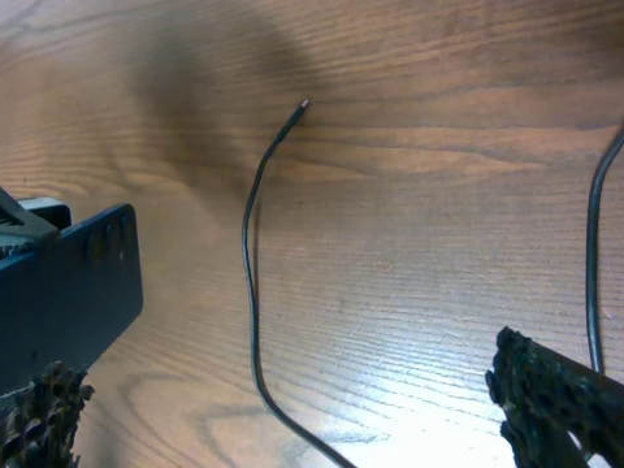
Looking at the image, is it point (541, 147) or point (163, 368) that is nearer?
point (541, 147)

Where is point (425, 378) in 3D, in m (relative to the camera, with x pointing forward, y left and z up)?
(0.283, -0.073, -0.094)

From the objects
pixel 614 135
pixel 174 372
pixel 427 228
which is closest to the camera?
pixel 614 135

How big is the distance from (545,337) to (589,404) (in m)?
0.201

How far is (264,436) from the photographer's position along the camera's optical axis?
0.343 meters

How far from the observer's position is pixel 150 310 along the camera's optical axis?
41.3 cm

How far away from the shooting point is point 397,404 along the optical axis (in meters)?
0.292

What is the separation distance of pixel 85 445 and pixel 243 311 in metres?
0.294

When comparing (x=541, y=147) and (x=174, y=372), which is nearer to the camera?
(x=541, y=147)

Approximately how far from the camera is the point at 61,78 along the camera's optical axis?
1.654 feet

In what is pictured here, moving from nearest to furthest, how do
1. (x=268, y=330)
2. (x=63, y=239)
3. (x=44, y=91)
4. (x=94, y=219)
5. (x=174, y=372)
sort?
(x=63, y=239) < (x=94, y=219) < (x=268, y=330) < (x=174, y=372) < (x=44, y=91)

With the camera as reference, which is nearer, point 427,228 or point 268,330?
point 427,228

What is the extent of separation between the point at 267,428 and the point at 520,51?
1.055ft

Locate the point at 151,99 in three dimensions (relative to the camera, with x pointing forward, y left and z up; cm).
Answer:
(41.9, 16.5, 13.9)

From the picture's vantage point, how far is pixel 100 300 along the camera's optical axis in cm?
21.2

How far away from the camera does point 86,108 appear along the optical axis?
1.560 feet

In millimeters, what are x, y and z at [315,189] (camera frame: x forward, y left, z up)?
(326, -2, 34)

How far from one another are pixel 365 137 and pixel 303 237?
88 mm

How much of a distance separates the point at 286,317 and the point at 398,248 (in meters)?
0.105

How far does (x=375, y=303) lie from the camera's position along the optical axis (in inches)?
11.85

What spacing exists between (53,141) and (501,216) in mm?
520

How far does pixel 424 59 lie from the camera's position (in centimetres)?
28.8

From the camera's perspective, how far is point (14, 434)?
68 mm
